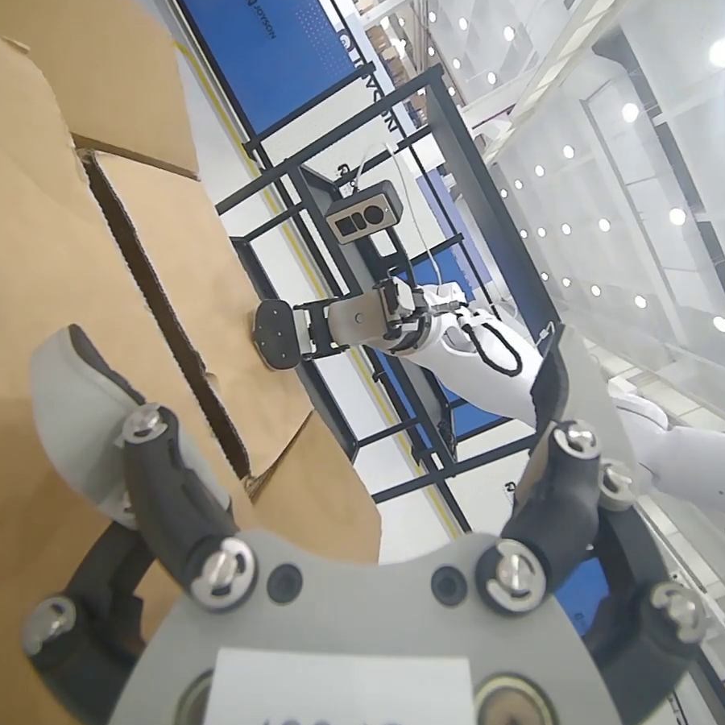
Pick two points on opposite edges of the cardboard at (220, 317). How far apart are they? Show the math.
Physical span ≈ 22.3 cm
Endpoints: (145, 165), (285, 447)
Span in pixels = √((285 − 145)² + (447 − 165)²) = 315 px
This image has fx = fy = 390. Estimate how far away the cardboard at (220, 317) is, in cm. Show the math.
Distance from the camera = focal length × physical span ÷ span in pixels = 390 × 22.3 ÷ 315 = 27.6 cm
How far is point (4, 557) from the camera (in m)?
0.100
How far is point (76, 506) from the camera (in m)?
0.121
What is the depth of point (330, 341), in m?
0.342
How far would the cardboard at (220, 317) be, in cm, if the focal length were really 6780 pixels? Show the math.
Distance from the camera = focal length × physical span ÷ span in pixels = 6780 × 22.3 ÷ 315 = 480.0 cm
